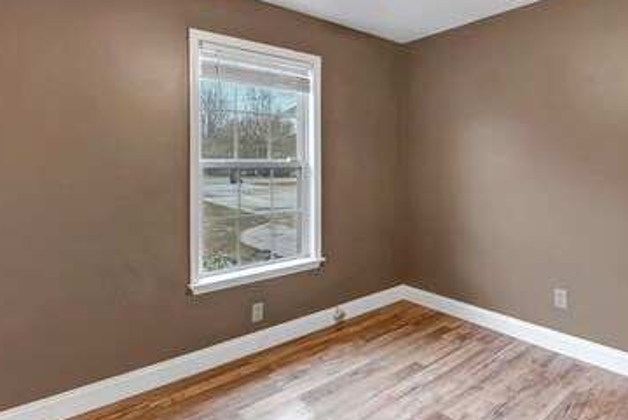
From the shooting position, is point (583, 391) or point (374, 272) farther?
point (374, 272)

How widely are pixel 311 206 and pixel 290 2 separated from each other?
59.9 inches

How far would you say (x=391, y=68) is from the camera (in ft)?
12.0

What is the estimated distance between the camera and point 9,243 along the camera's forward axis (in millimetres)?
2259

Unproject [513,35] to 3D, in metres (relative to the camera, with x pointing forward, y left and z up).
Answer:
(2.80, -1.52, 1.31)

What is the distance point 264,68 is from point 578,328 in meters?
2.80

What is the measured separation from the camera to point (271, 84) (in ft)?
9.79

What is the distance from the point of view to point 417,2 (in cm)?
273

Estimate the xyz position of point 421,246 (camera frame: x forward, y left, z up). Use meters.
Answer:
(3.74, -1.01, -0.31)

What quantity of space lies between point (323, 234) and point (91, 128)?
1727 millimetres

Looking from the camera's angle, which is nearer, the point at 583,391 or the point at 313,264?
the point at 583,391

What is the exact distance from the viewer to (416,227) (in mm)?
3773

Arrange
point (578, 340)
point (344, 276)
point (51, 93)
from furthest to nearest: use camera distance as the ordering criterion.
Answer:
point (344, 276) > point (578, 340) > point (51, 93)

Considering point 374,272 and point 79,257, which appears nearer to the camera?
point 79,257

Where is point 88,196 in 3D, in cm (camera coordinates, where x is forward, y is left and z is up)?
(242, 118, 10)

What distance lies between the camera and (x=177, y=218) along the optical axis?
2.71 metres

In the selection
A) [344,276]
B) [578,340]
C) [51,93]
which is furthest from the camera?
[344,276]

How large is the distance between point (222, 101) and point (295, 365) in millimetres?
1800

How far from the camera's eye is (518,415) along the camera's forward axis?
2.20 meters

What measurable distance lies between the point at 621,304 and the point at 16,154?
3485 millimetres

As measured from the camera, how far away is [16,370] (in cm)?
234

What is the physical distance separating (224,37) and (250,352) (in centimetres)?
212

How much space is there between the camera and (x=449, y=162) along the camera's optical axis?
134 inches
